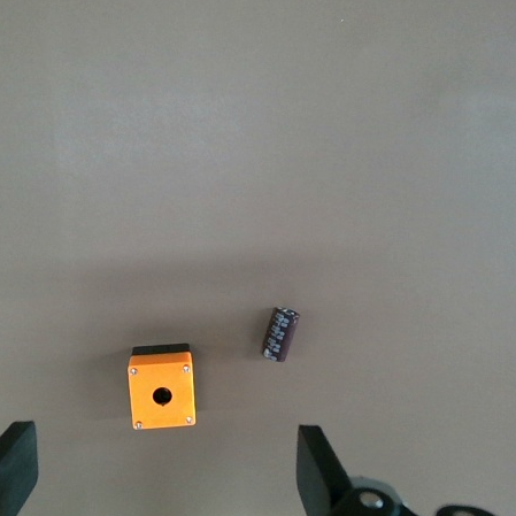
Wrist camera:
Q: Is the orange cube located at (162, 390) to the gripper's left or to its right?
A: left
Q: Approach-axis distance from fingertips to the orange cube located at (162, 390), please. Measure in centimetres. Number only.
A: 35.1
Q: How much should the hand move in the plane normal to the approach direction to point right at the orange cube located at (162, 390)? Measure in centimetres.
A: left 3.1, down 11.9
